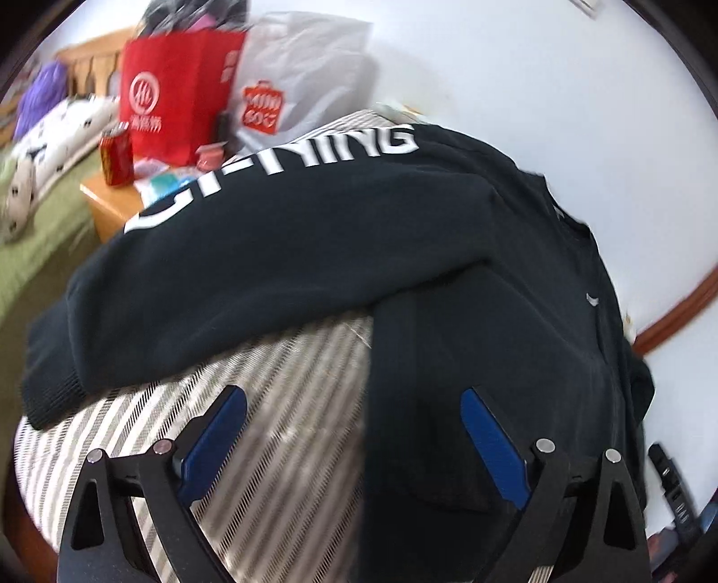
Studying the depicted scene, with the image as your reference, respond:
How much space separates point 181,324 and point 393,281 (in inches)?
4.87

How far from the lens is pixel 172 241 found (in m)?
0.140

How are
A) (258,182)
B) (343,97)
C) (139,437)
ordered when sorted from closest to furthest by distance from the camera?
(139,437)
(258,182)
(343,97)

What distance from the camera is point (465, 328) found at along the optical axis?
183 millimetres

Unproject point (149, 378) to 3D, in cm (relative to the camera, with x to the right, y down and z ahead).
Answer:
(-9.4, 3.2, 9.9)

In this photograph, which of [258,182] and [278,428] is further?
[258,182]

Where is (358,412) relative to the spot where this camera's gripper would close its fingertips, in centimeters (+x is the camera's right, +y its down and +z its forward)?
(0.3, 1.8, 0.3)

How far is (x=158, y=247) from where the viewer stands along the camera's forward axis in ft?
0.438

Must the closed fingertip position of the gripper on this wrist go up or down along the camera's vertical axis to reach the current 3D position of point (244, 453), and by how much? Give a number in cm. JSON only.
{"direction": "down", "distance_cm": 2.8}

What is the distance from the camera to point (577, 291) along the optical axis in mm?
367

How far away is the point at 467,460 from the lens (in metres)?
0.126

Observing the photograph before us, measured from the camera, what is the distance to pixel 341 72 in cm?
34.2

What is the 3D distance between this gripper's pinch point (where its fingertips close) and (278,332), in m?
0.045

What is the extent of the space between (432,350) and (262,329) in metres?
0.098

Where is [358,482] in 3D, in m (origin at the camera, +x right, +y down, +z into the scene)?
(0.002, 0.083, 0.113)

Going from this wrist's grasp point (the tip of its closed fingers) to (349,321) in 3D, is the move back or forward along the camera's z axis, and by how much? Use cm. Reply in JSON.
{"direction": "forward", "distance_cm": 2.9}

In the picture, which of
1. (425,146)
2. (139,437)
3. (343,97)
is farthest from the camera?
(343,97)

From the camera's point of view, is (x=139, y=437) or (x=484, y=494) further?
(x=484, y=494)

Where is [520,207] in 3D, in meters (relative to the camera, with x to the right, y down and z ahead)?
(0.277, -0.168, 0.378)

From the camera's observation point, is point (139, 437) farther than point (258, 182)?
No

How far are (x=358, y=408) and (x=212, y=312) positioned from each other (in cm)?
8.9

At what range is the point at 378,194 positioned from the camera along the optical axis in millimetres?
227

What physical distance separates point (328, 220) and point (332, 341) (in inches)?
3.62

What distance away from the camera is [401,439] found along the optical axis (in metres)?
0.124

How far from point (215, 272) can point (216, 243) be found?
23mm

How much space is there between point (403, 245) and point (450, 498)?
16.4 cm

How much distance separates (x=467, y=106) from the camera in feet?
1.219
